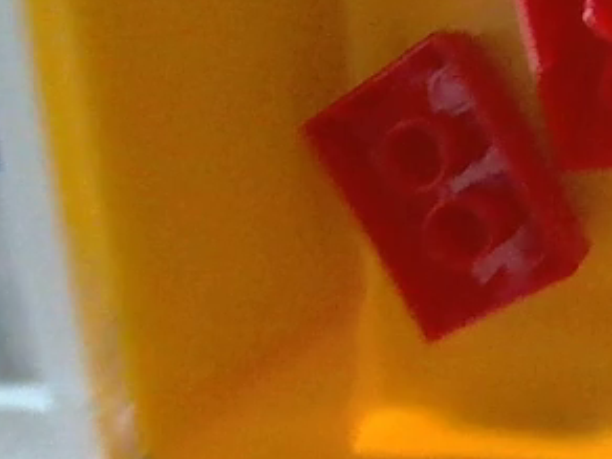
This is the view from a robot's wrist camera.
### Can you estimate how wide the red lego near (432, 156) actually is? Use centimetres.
3.5cm.

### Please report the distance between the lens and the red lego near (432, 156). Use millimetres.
149mm.

